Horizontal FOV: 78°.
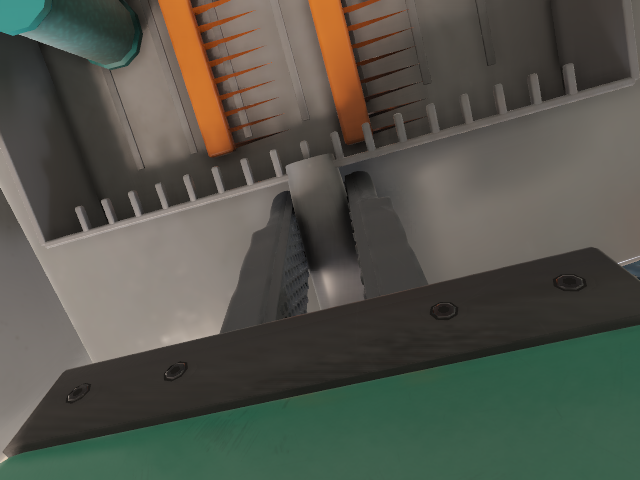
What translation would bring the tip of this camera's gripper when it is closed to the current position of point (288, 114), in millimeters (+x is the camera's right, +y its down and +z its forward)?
(-19, -46, 9)

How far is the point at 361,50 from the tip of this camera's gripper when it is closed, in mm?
75

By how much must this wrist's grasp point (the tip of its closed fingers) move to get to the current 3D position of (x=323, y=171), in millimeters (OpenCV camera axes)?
(-2, -10, -34)

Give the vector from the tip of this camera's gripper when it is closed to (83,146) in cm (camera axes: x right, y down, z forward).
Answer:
(-12.7, -3.2, 2.0)

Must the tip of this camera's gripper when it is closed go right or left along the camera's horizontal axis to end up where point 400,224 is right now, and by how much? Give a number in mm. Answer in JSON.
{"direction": "right", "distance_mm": 22}

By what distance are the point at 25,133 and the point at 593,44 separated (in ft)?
0.791

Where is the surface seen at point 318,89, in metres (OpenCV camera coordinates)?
(-0.001, -0.073, 0.191)

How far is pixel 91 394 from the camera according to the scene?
7.5 cm

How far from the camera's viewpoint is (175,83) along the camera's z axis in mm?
194

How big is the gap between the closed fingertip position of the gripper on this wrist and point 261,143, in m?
0.048

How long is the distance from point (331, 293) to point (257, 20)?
13.3cm

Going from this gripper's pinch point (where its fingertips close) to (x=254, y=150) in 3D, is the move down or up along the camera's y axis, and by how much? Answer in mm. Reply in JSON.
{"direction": "up", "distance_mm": 29}

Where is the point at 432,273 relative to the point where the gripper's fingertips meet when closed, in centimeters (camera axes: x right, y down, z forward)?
(5.7, 3.4, 2.4)

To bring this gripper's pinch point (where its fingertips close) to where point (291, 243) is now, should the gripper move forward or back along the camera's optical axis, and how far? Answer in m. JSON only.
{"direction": "back", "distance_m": 0.044}

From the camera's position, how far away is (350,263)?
154 mm

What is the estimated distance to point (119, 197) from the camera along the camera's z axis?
0.210 metres

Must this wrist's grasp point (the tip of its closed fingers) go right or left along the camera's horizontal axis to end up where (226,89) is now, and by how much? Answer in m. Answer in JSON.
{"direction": "left", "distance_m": 0.049}

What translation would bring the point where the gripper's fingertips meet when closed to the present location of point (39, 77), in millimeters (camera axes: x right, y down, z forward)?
(-140, -63, 6)

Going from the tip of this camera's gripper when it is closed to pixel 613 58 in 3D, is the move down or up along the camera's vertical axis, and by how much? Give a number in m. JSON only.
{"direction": "up", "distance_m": 0.051}

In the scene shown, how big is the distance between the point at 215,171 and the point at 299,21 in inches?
3.40
